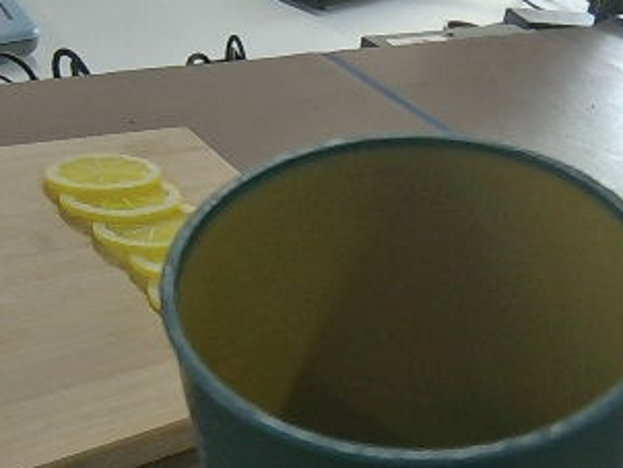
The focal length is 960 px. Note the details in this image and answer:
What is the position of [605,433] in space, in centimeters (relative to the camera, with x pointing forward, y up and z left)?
(12.8, -2.7, -4.0)

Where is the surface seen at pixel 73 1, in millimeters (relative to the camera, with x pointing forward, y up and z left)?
(1135, 265, 270)

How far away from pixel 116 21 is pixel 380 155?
97.0 centimetres

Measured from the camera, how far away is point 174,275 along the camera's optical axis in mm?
153

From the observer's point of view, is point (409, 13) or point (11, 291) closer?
point (11, 291)

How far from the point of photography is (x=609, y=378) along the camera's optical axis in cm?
16.1

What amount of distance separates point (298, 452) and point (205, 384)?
18 mm

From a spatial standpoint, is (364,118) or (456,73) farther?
(456,73)

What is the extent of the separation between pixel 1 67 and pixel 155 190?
1.588ft

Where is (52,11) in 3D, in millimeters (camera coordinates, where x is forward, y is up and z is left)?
(1094, 244, 283)

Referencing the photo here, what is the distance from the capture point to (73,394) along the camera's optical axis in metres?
0.372

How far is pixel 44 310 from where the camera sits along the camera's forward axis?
0.415 metres

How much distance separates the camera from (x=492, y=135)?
713 mm

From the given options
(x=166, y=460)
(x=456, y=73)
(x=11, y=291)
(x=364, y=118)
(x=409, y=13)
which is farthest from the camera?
(x=409, y=13)

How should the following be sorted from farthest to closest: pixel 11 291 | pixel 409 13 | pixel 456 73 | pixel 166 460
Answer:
pixel 409 13
pixel 456 73
pixel 11 291
pixel 166 460

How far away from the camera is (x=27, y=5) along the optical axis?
1097mm

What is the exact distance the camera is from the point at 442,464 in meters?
0.118

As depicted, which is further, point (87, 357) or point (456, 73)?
point (456, 73)

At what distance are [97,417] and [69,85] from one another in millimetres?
354

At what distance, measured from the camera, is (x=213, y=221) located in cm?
16.6

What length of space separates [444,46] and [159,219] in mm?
474

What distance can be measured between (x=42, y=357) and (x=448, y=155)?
25.8 cm

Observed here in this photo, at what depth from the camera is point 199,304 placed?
0.545 ft
